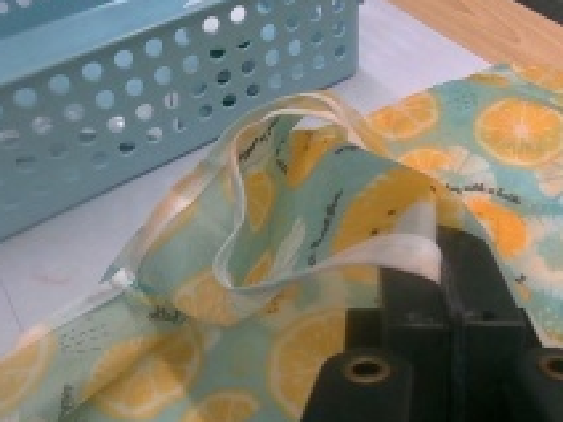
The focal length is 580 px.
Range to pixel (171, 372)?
Roughly 24.2 cm.
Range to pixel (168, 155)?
Roughly 32.8 cm.
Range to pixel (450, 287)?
Roughly 8.7 cm.
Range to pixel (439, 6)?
Roughly 44.9 cm.
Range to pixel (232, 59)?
Roughly 30.9 cm.
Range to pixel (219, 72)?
Roughly 31.1 cm.
